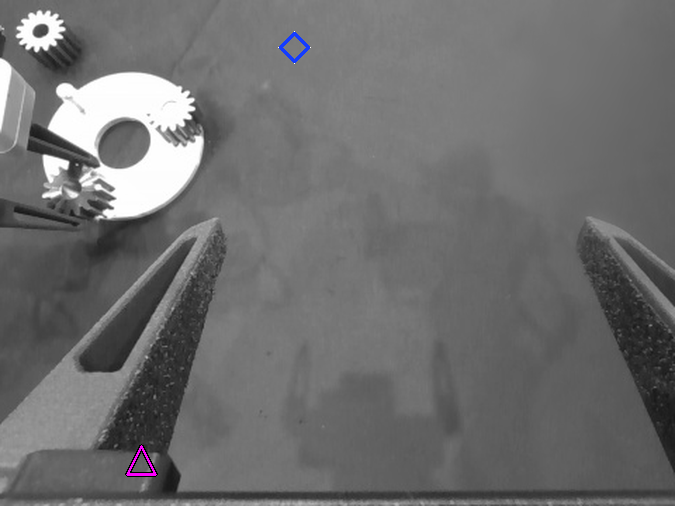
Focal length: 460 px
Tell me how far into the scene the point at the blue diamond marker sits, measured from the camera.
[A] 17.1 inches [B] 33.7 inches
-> [A]
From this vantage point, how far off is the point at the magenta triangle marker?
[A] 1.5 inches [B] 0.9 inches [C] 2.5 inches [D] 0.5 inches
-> [C]
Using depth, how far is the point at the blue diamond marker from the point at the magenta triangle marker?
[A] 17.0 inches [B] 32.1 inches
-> [A]
